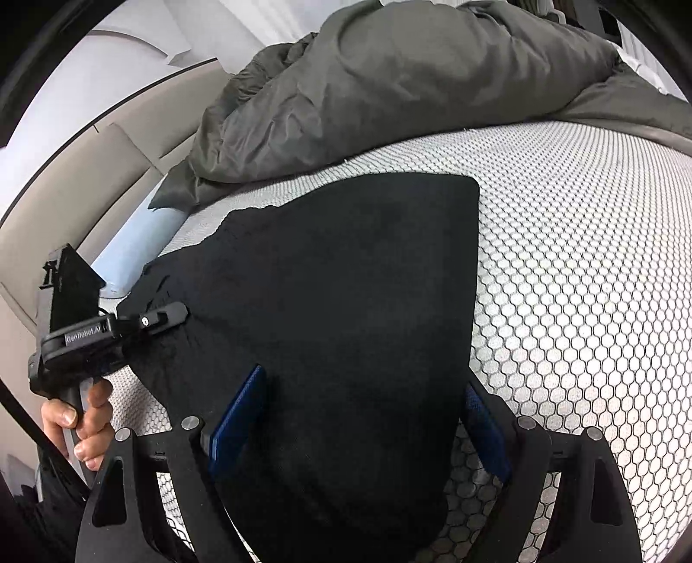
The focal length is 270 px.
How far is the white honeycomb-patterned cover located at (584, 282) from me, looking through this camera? About 13.5 centimeters.
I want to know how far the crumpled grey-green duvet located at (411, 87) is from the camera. About 30.4 centimeters.
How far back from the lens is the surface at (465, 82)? About 27.0 centimeters.
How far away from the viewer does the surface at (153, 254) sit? About 61.2 centimeters.
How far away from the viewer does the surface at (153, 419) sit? About 21.1 centimeters.
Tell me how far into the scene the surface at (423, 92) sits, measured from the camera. About 30.4 centimeters.
